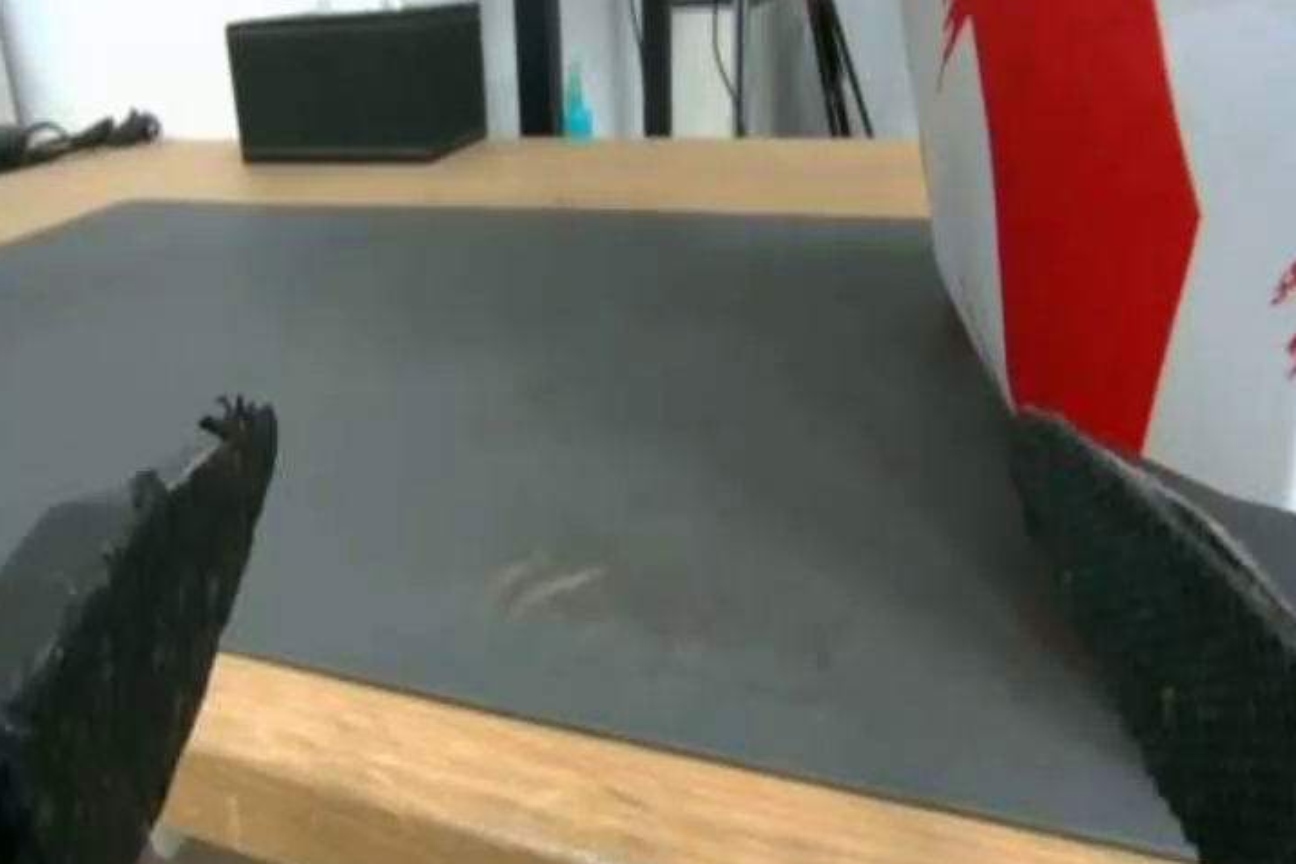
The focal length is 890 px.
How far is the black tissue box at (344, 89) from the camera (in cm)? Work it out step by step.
Actual size ≈ 22.7 cm
Edges: (235, 97), (483, 79)
Size in the image = √((483 − 235)² + (97 − 79)²) = 249 px
Distance from the camera = focal length × actual size ÷ size in the image = 890 × 22.7 ÷ 249 = 81.1 cm
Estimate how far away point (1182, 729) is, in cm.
9.0
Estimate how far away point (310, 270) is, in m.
0.52
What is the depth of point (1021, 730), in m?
0.20
